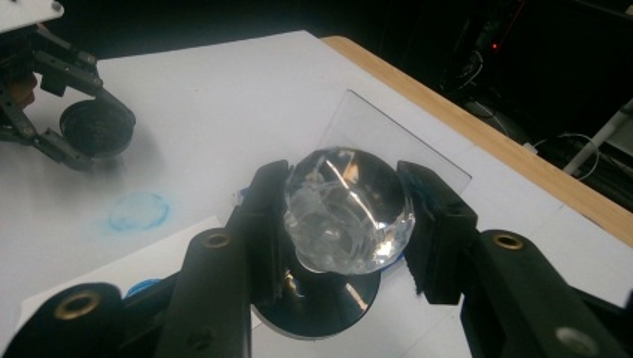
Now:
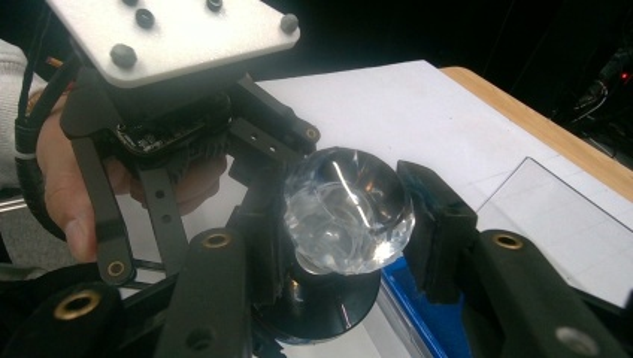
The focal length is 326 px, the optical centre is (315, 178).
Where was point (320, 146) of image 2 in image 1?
[200, 108]
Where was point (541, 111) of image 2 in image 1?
[432, 79]
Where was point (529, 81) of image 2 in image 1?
[418, 52]
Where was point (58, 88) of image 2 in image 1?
out of view
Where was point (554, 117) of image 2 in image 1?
[446, 84]
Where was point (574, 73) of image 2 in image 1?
[453, 44]
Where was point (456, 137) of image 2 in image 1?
[326, 93]
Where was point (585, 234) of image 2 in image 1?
[389, 143]
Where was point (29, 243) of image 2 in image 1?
out of view
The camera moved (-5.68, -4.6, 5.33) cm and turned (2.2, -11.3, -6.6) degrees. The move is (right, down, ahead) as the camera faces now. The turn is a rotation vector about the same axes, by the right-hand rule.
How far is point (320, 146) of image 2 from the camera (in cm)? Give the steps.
In image 1: (200, 108)
Lens distortion: small
With the camera's turn undone = (200, 108) rotated by (-2.2, 11.3, 6.6) degrees = (276, 115)
Parallax in x = 276 - 320 = -44 px
Pixels from centre = 276 - 315 = -39 px
Depth = (focal length * move right - pixels from centre * move ahead) / parallax = (326 * (-5.68) - (-39) * 5.33) / (-44) = (-1851.68 - (-207.87)) / (-44) = -1643.81 / (-44) = 37.4 cm
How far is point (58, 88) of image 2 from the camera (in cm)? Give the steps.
In image 1: out of view, so can't triangulate
Estimated depth ≈ 15.4 cm
